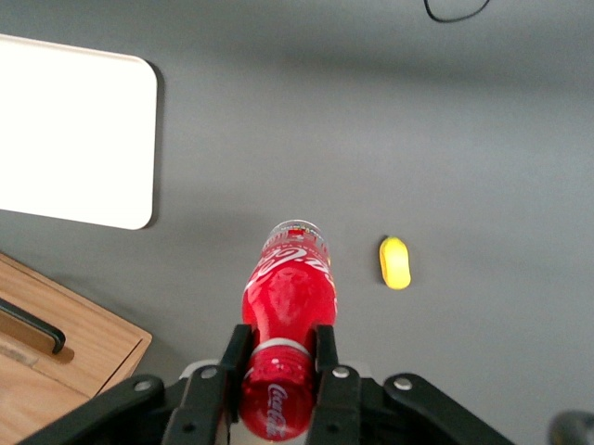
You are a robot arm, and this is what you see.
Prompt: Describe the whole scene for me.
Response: A black robot gripper holds a red Coca-Cola bottle above a plain grey surface. A small yellow object lies to the right of the bottle, and a white rectangular board or tray with rounded corners is at the upper left. At the lower left is part of a light wooden drawer or cabinet with a black handle, and a bit of dark cable shows at the top.

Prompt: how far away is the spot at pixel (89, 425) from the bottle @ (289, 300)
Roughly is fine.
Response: 9 cm

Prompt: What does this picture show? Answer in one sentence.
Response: A black gripper is holding a red Coca-Cola bottle over a grey surface, with a small yellow object, a white rectangular item and a wooden piece with a black handle nearby.

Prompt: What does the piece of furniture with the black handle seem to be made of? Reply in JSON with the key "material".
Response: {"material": "wood"}

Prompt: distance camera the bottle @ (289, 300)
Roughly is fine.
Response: 16 cm

